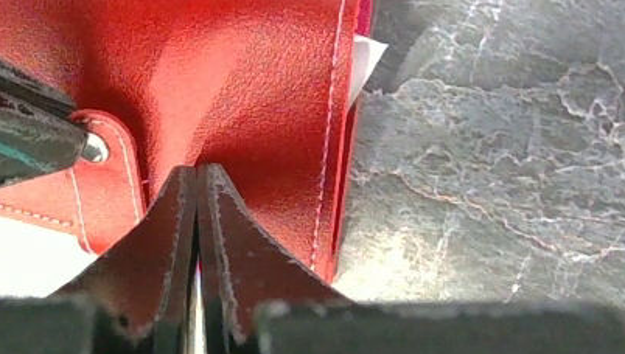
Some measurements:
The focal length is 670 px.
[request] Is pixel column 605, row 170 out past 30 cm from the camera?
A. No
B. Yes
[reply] A
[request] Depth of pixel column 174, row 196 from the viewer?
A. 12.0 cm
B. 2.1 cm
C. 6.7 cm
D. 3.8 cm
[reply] A
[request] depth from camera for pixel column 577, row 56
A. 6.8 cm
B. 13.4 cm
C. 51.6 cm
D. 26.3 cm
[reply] B
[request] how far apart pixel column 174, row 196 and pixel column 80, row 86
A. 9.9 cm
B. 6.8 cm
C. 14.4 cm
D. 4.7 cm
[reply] D
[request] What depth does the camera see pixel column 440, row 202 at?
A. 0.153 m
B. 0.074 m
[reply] A
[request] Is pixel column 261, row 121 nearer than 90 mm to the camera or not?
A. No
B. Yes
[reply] A
